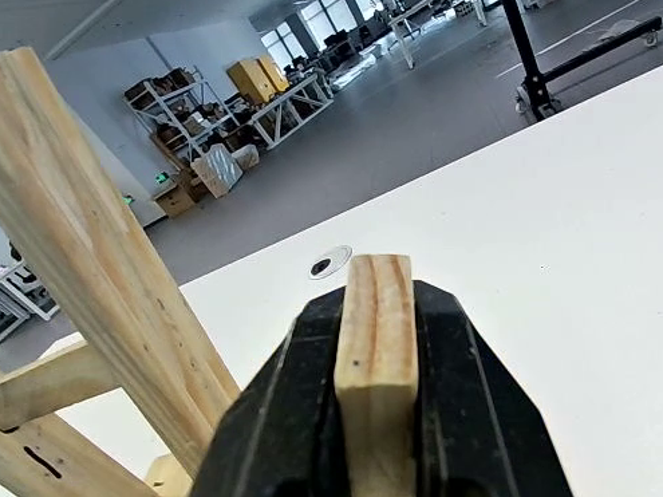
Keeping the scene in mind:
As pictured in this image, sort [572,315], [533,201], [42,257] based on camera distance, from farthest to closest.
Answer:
1. [533,201]
2. [572,315]
3. [42,257]

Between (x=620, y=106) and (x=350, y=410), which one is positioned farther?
(x=620, y=106)

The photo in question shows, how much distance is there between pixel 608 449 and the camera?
15.8 centimetres

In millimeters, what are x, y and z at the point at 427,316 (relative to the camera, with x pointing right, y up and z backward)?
(18, -12, -72)

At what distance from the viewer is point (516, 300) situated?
0.252 m

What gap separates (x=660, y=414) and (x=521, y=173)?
0.262 meters

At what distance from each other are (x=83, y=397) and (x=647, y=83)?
0.509 m

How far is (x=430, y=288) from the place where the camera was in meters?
0.081

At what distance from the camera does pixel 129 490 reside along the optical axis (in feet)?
0.853

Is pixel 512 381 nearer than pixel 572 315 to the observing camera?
Yes

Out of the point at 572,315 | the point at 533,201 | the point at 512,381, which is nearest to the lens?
the point at 512,381

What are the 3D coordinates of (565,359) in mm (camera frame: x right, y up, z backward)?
(123, -59, -201)

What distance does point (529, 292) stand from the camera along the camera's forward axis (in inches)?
9.92

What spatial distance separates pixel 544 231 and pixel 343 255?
0.216 meters

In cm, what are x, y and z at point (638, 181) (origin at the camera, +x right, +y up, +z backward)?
(22.1, 4.8, -27.7)

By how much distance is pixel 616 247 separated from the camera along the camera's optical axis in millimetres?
241

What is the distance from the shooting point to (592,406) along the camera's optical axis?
0.175 meters

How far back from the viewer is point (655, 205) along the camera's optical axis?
24.9cm

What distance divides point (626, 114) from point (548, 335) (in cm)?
26.0

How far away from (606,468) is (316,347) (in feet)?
0.532

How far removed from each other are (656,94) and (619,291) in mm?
249

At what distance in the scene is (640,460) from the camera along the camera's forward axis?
149 millimetres
